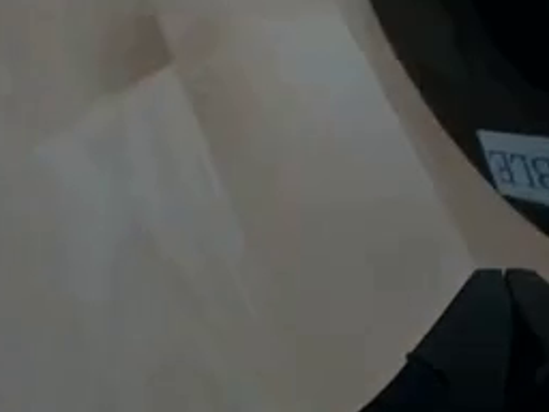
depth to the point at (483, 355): 72 millimeters
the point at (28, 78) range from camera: 204 millimeters
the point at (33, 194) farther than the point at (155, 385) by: 27 millimeters
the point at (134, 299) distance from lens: 173 millimeters
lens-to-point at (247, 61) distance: 178 millimeters
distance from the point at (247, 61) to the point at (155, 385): 79 millimeters
